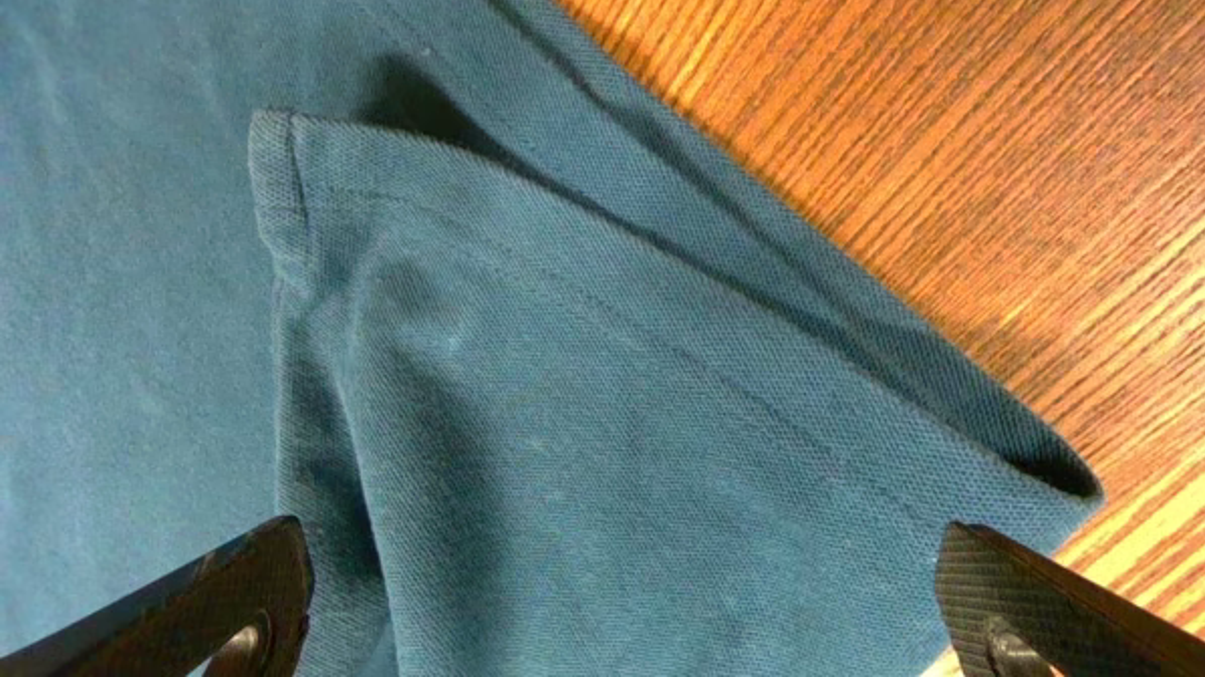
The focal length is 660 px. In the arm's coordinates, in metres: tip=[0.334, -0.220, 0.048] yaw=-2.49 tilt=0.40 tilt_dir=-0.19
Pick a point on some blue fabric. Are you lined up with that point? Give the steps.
Blue fabric: at (637, 438)
Going straight down, the gripper lands at: (707, 434)
Offset right in the picture ≈ -0.017 m
Offset up in the picture ≈ -0.002 m
Picture right, in the arm's axes = (cos(yaw), sin(yaw)) = (cos(-2.49), sin(-2.49)) = (-0.795, -0.606)
Picture up, in the arm's axes = (-sin(yaw), cos(yaw)) = (0.606, -0.795)
Move = offset right × picture right + offset up × picture up = -0.017 × (-0.795, -0.606) + (-0.002) × (0.606, -0.795) = (0.012, 0.012) m
New position = tip + move = (0.334, -0.220) + (0.012, 0.012) = (0.346, -0.208) m
Distance to move = √(0.012² + 0.012²) = 0.017 m
Lined up (within 0.02 m)? 0.017 < 0.02, so yes
